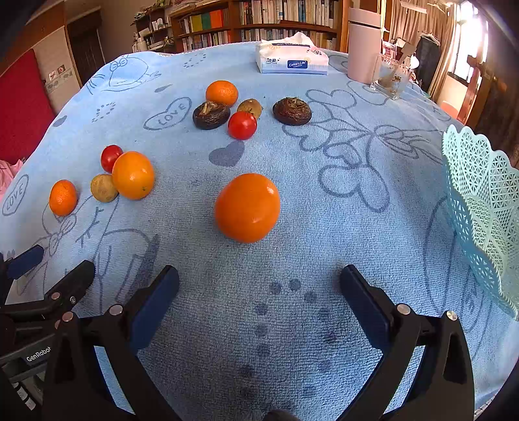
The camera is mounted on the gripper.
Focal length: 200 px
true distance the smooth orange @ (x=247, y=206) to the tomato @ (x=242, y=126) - 9.7 cm
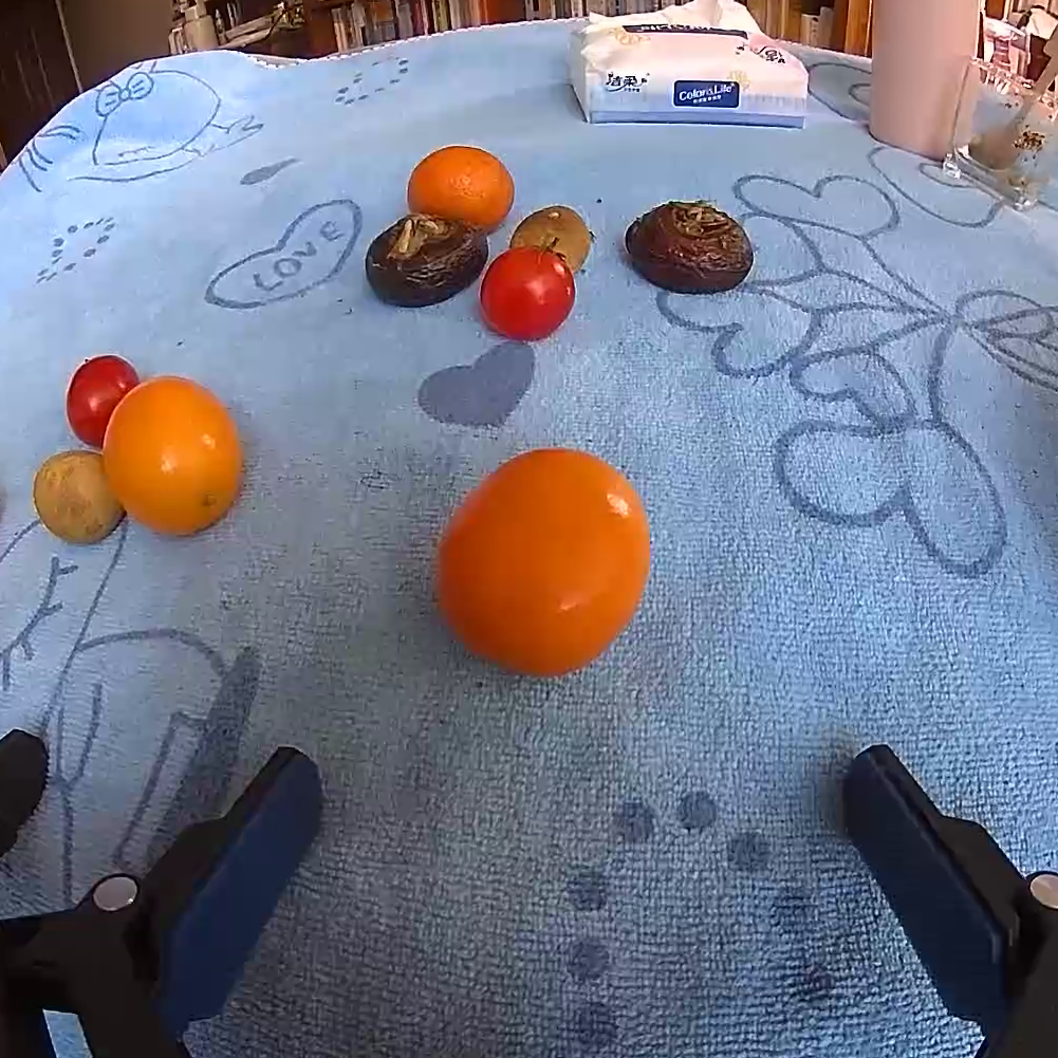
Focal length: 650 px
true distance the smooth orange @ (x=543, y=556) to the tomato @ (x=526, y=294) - 9.7 cm
